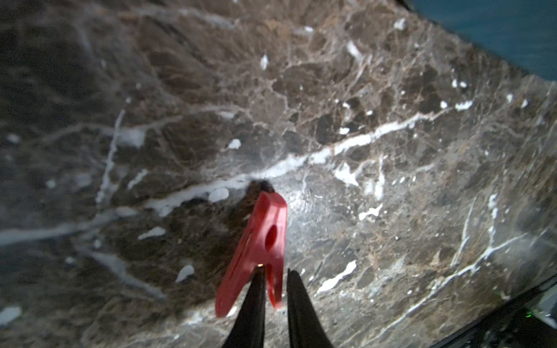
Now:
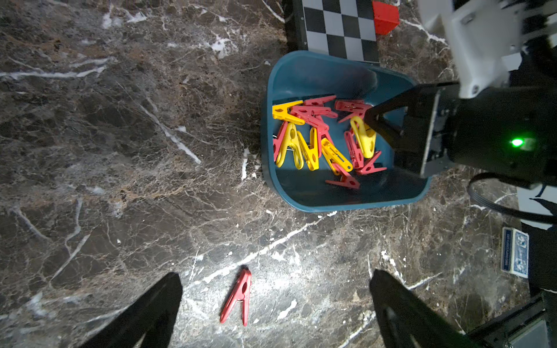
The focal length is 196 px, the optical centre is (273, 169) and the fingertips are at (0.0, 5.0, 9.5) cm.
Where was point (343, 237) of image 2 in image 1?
[460, 161]
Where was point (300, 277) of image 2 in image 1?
[374, 223]
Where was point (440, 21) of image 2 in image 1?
out of view
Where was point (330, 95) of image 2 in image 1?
out of view
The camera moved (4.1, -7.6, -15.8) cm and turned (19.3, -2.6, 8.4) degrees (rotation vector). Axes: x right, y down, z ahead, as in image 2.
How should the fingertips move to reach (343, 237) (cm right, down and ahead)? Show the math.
In image 1: (460, 161)
Lens distortion: small
Without the rotation = (460, 161) rotated by (-19.3, 2.6, -8.4) degrees = (483, 199)
Disparity in x = 483 − 343 = 140 px
Pixels from centre = 483 − 273 = 210 px
Depth = (focal length × move right − pixels from centre × move ahead) ÷ disparity = (196 × 4.1 − 210 × (-15.8)) ÷ 140 = (803.6 − (-3318)) ÷ 140 = 4121.6 ÷ 140 = 29.4 cm
Right of the camera ≈ 10.6 cm
Down from the camera ≈ 9.7 cm
From the fingertips = (right, down, depth) − fingertips = (10.6, 9.7, 29.4) − (0.0, 5.0, 9.5) = (10.6, 4.7, 19.9) cm
If I closed now, would that point be between the fingertips? no
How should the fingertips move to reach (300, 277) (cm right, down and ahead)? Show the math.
In image 1: (374, 223)
Lens distortion: small
Without the rotation = (374, 223) rotated by (-19.3, 2.6, -8.4) degrees = (416, 287)
Disparity in x = 416 − 300 = 116 px
Pixels from centre = 416 − 273 = 143 px
Depth = (focal length × move right − pixels from centre × move ahead) ÷ disparity = (196 × 4.1 − 143 × (-15.8)) ÷ 116 = (803.6 − (-2259.4)) ÷ 116 = 3063 ÷ 116 = 26.4 cm
Right of the camera ≈ 3.7 cm
Down from the camera ≈ 13.8 cm
From the fingertips = (right, down, depth) − fingertips = (3.7, 13.8, 26.4) − (0.0, 5.0, 9.5) = (3.7, 8.8, 16.9) cm
If I closed now, would that point be between the fingertips? no
